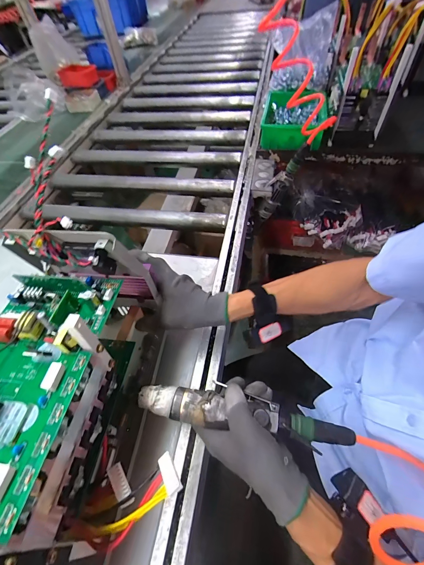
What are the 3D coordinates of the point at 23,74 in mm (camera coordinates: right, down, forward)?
(-716, -789, 1018)

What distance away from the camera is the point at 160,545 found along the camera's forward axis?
1.024 feet

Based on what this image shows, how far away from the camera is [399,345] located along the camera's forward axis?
0.424 meters

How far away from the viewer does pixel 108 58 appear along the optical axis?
1202mm

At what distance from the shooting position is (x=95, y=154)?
3.073ft

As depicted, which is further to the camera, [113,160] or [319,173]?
[319,173]

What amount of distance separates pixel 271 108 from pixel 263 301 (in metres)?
0.811

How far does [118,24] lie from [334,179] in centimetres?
212.0

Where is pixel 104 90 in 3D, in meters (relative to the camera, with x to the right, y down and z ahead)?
(-0.516, -0.923, 1.288)

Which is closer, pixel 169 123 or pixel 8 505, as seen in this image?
pixel 8 505

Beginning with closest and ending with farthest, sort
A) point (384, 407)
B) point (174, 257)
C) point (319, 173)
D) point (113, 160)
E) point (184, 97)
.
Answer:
point (384, 407), point (174, 257), point (113, 160), point (319, 173), point (184, 97)

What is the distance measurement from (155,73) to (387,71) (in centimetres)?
131.2

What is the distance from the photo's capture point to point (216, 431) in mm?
328

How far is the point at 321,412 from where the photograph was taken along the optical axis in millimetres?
437

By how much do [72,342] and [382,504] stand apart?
0.438 meters

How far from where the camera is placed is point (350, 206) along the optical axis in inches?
36.65

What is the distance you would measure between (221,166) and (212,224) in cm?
33.0

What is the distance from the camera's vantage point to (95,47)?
3.914ft

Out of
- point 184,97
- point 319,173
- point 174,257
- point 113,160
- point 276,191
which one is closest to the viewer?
point 174,257

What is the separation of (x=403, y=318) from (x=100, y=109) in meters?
1.304

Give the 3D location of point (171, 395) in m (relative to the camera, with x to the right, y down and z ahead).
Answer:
(-0.051, 0.143, 0.341)

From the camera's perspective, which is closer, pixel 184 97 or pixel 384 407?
pixel 384 407

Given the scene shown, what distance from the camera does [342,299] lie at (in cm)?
40.8
